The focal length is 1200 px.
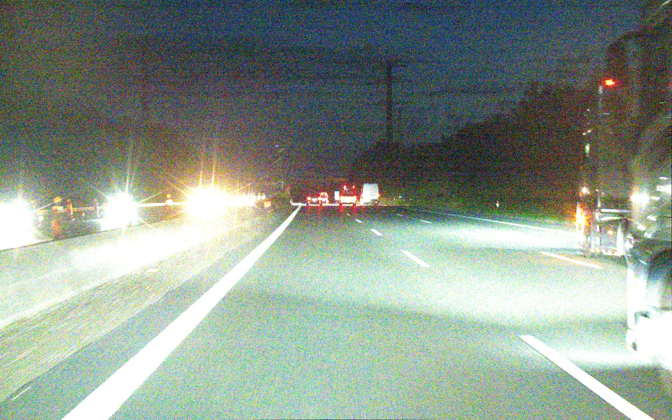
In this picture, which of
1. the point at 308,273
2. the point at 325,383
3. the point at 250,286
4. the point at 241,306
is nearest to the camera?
the point at 325,383

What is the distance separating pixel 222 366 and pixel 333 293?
7.31 m

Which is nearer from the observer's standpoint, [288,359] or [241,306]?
[288,359]

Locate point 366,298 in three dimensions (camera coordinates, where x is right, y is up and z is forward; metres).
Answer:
(0.46, -1.28, 16.71)

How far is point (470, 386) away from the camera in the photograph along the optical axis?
368 inches

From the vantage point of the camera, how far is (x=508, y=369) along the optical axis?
33.4 feet

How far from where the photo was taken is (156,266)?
2324cm

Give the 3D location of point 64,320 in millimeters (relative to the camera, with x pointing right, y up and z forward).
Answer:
(-3102, -1313, 13793)

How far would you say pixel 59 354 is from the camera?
1099 centimetres

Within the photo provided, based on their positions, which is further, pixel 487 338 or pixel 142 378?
pixel 487 338

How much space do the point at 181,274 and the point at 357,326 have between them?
822cm

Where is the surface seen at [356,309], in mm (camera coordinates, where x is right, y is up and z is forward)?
(288, -1299, 15166)

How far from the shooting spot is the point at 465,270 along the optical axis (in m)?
22.8

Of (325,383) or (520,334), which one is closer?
(325,383)

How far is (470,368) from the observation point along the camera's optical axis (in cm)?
1027

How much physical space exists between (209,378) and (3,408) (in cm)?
184

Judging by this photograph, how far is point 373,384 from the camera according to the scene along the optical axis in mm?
9382

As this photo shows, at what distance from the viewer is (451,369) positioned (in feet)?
33.4

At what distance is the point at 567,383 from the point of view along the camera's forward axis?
955 cm

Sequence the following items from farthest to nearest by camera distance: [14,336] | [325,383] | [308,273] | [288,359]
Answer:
[308,273] → [14,336] → [288,359] → [325,383]

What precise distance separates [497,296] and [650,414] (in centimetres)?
911

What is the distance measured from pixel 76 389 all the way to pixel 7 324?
14.1 feet

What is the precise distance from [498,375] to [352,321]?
3.86m
